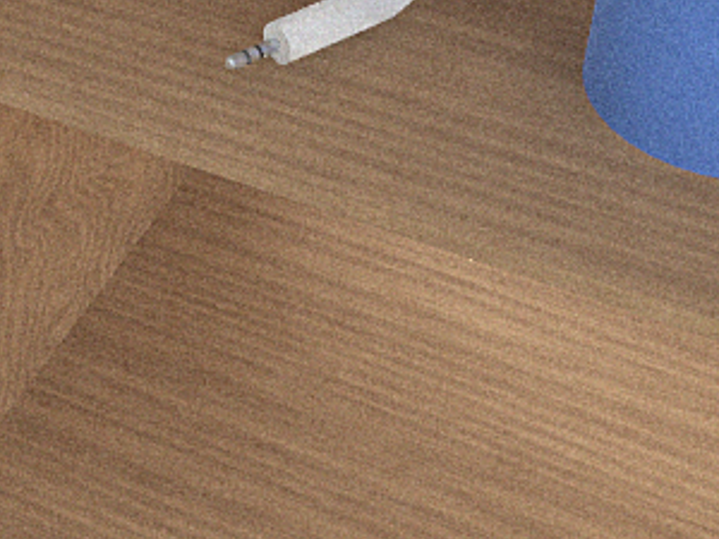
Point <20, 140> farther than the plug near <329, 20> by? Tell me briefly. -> Depth difference is 13.3 cm.
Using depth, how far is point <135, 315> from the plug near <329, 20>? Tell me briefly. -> Straight line: 25.5 cm.
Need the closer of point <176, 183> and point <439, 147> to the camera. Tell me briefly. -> Closer: point <439, 147>
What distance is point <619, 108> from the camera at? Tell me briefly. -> I'd estimate 37.6 cm.
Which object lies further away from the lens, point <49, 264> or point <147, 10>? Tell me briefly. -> Point <49, 264> is further away.
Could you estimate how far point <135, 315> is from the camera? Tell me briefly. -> Its depth is about 62.0 cm.
